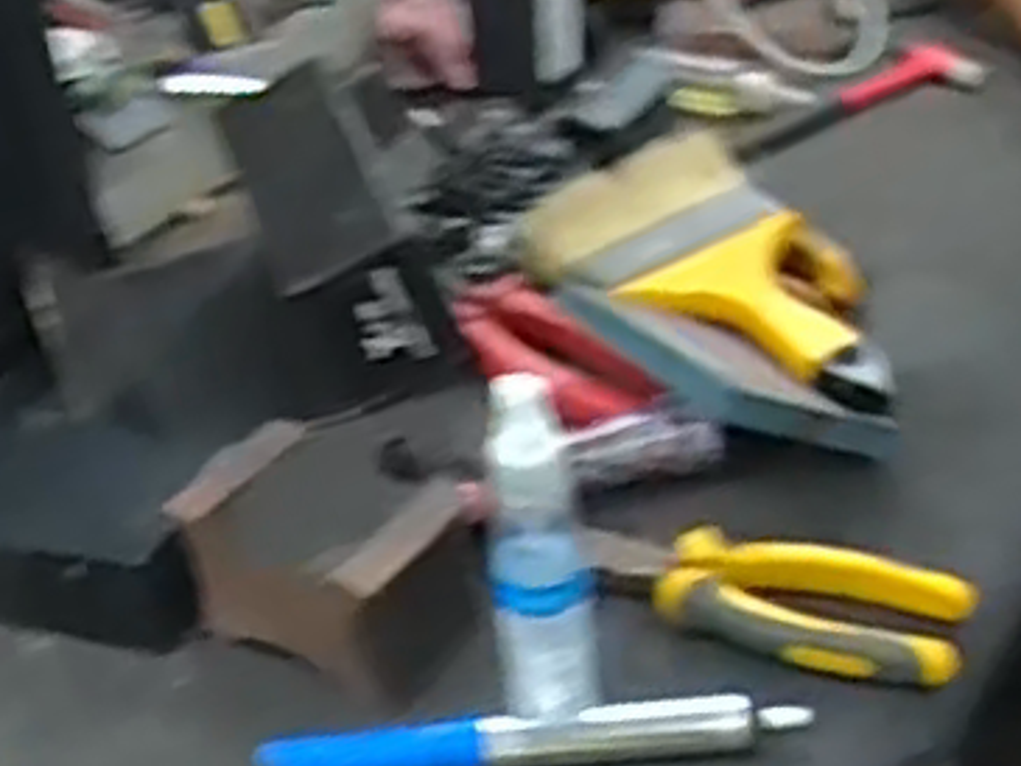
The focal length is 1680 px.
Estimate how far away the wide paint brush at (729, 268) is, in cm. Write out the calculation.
Opposite edges: (522, 224), (889, 374)
True size parallel to the image plane: about 17.5 cm
Size in pixels = sqrt((889 - 522)^2 + (374 - 224)^2) = 396 px
Depth = focal length * true size / size in pixels = 1680 * 17.5 / 396 = 74.2 cm
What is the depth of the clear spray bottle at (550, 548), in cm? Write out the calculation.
Opposite edges: (510, 374), (559, 723)
True size parallel to the image plane: about 11.4 cm
Size in pixels = sqrt((559 - 510)^2 + (723 - 374)^2) = 352 px
Depth = focal length * true size / size in pixels = 1680 * 11.4 / 352 = 54.4 cm
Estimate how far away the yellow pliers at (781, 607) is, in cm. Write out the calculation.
Opposite edges: (584, 542), (970, 617)
True size parallel to the image plane: about 14.3 cm
Size in pixels = sqrt((970 - 584)^2 + (617 - 542)^2) = 393 px
Depth = focal length * true size / size in pixels = 1680 * 14.3 / 393 = 61.1 cm
